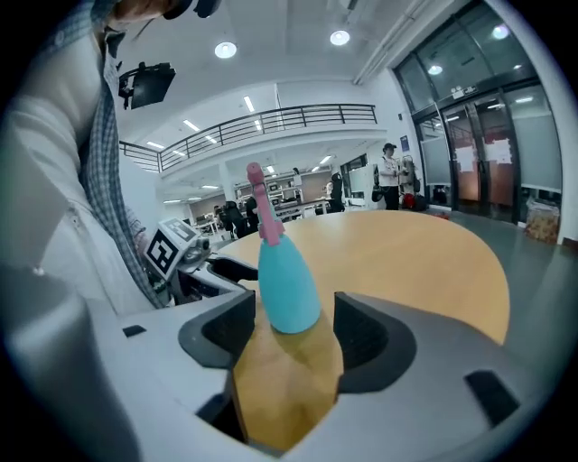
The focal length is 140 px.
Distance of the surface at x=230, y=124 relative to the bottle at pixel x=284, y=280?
4.98 m
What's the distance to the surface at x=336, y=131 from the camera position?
3.33 m
